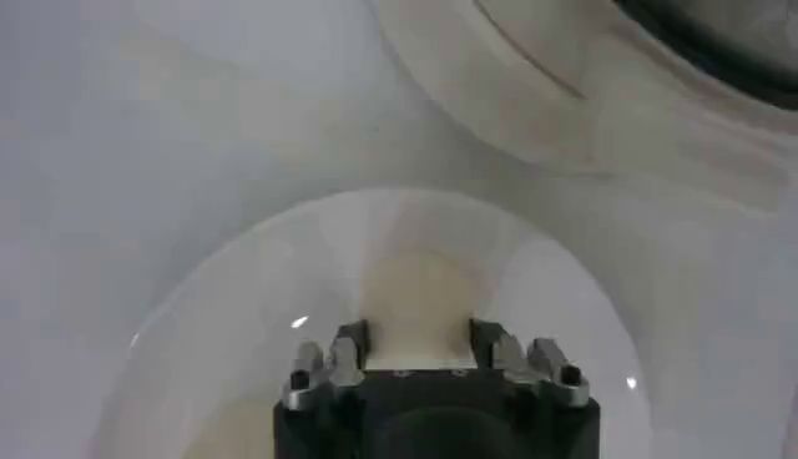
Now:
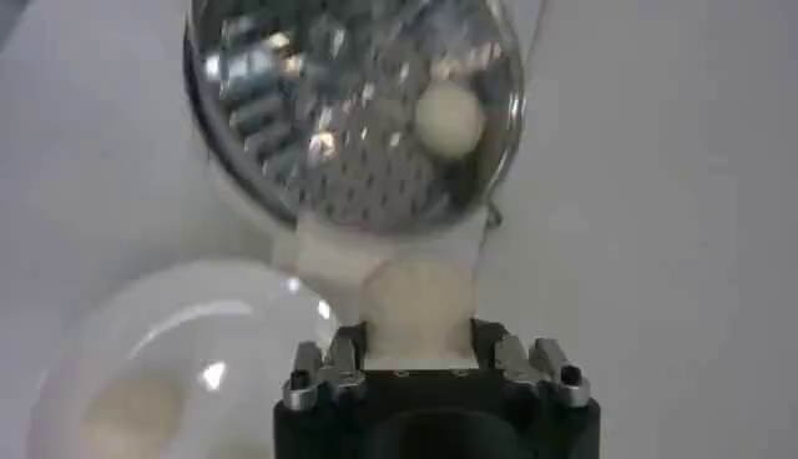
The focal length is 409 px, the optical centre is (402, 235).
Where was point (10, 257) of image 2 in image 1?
[61, 197]
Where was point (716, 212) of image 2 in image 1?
out of view
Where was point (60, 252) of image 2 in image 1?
[137, 192]
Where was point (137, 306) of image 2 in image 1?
[259, 296]
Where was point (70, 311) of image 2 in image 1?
[152, 298]
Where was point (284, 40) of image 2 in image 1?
out of view
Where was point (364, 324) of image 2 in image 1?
on the gripper
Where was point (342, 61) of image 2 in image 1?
out of view
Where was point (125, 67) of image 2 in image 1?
out of view
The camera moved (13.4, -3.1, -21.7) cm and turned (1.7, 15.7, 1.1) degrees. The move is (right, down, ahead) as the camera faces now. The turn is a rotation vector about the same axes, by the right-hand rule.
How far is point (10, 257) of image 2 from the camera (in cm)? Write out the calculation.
In image 1: (61, 197)
Lens distortion: small
Corrected for the turn = (61, 197) rotated by (-1.7, -15.7, -1.1) degrees = (-193, 208)
Disparity in x = -193 - 10 = -203 px
Pixels from centre = -193 - 402 = -595 px
Depth = (focal length × move right - pixels from centre × move ahead) / disparity = (409 × 13.4 - (-595) × (-21.7)) / (-203) = (5480.6 - 12911.5) / (-203) = -7430.9 / (-203) = 36.6 cm
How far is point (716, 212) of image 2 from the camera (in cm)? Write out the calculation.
In image 1: out of view, so can't triangulate
Depth ≈ 72.3 cm
